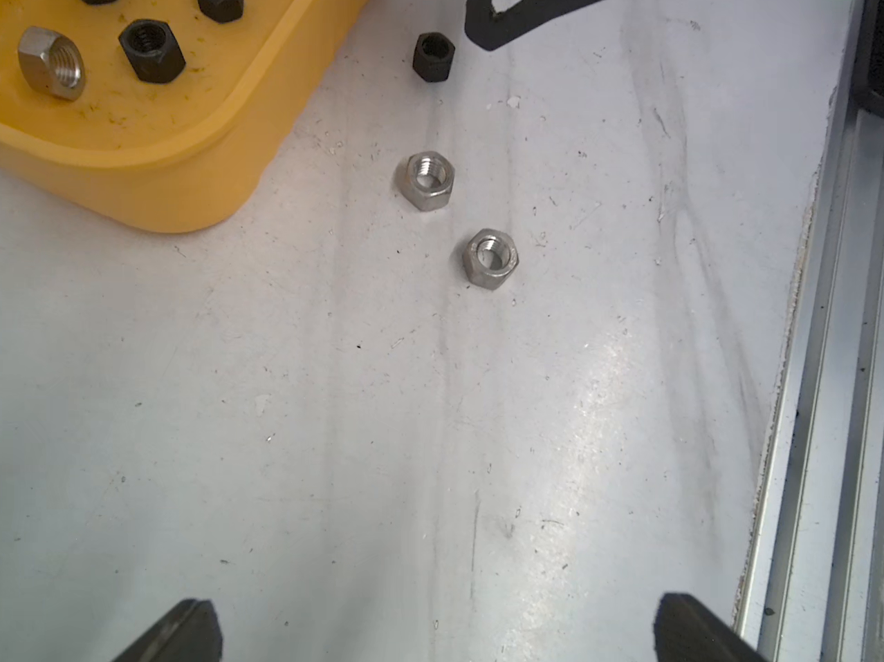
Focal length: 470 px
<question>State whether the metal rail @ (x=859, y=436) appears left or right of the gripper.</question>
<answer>Right.</answer>
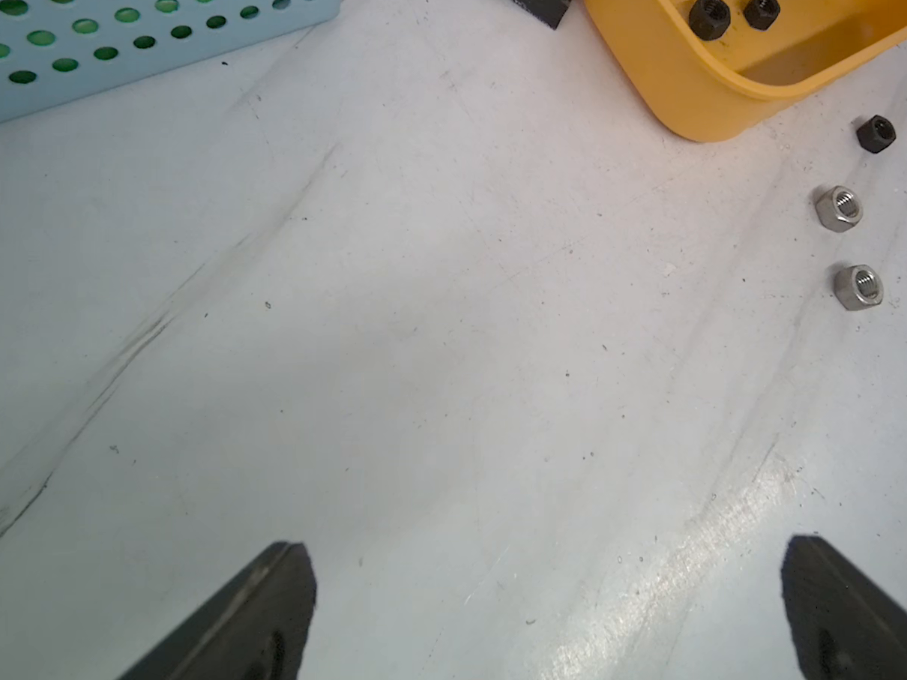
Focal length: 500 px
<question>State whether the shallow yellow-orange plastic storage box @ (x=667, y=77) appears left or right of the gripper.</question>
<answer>Right.</answer>
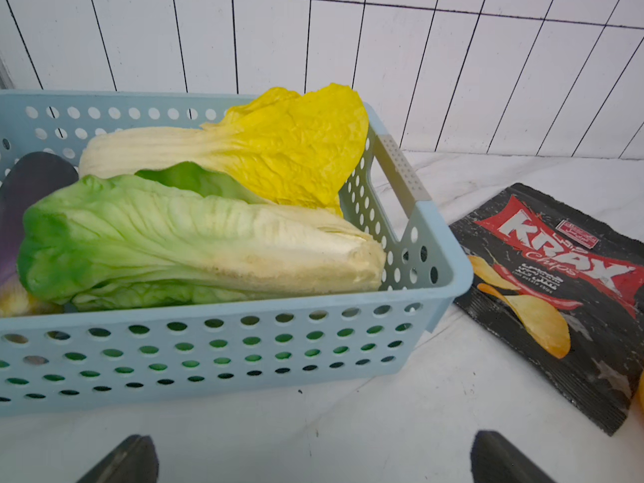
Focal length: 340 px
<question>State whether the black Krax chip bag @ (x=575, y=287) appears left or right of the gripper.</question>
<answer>Right.</answer>
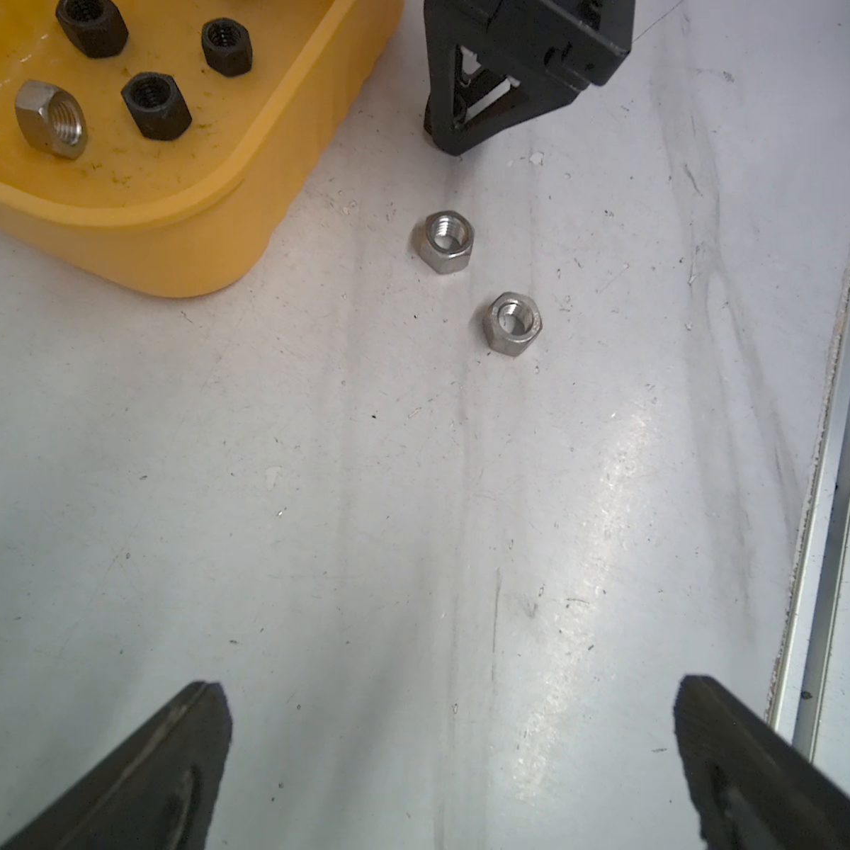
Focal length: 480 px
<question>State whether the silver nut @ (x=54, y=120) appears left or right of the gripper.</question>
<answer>Left.</answer>
